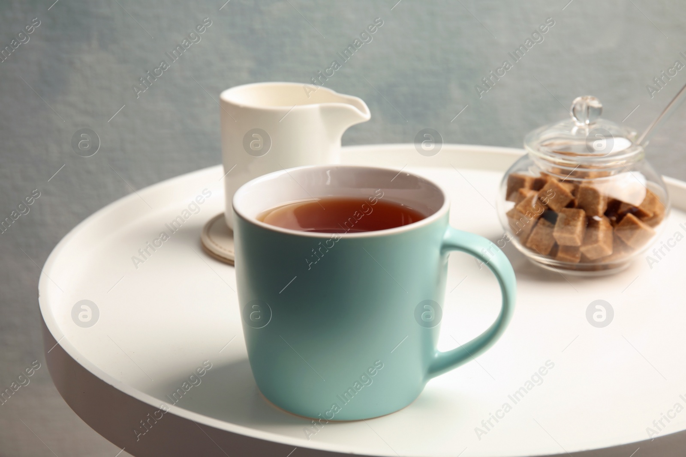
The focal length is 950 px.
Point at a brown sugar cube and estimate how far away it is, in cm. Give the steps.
Pixel: (597, 239)
Edge pixels: (592, 260), (602, 217)
Span in pixels = √((602 - 592)² + (260 - 217)²) = 44 px
Actual span ≈ 2.4 cm
Depth = focal length × actual span / span in pixels = 950 × 2.4 / 44 = 51.8 cm
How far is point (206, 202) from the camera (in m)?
0.657
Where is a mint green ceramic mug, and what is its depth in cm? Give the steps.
Pixel: (350, 294)
Edge pixels: (235, 237), (474, 356)
Span in pixels = √((474 - 235)² + (356 - 237)²) = 267 px
Actual span ≈ 11.3 cm
Depth = focal length × actual span / span in pixels = 950 × 11.3 / 267 = 40.2 cm
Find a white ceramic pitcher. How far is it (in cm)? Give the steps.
Pixel: (281, 129)
Edge pixels: (222, 150), (362, 101)
Span in pixels = √((362 - 222)² + (150 - 101)²) = 148 px
Actual span ≈ 8.7 cm
Depth = focal length × actual span / span in pixels = 950 × 8.7 / 148 = 55.8 cm
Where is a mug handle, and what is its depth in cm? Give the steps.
Pixel: (506, 291)
Edge pixels: (464, 362), (487, 239)
Span in pixels = √((487 - 464)² + (362 - 239)²) = 125 px
Actual span ≈ 5.4 cm
Depth = focal length × actual span / span in pixels = 950 × 5.4 / 125 = 41.0 cm
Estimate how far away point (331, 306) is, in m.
0.395
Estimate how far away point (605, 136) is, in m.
0.539
